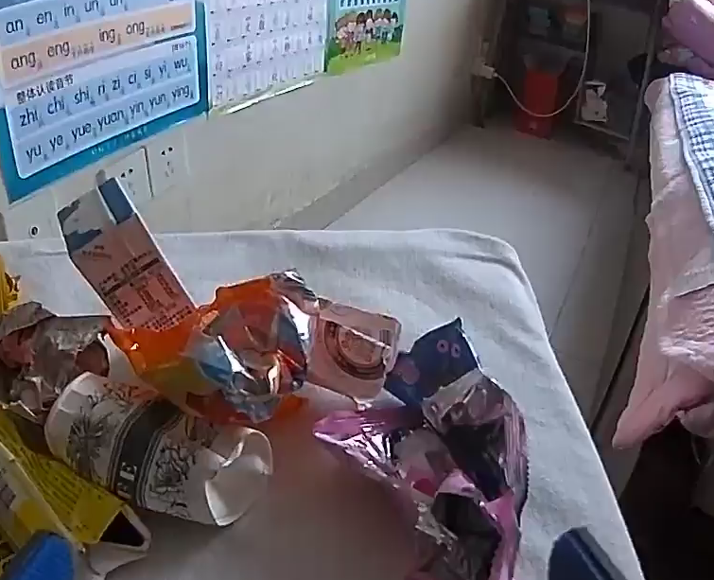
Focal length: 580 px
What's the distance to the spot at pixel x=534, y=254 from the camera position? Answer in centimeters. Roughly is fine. Depth: 141 centimeters.
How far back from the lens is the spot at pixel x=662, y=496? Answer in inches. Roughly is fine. Roughly 15 inches.
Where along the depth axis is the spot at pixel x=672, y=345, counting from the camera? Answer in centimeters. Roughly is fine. Its depth is about 39 centimeters.
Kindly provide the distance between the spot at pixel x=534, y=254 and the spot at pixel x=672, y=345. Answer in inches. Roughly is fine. About 41 inches apart.
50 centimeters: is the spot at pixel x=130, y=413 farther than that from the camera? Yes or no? No.
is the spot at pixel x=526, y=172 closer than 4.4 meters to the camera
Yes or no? Yes.
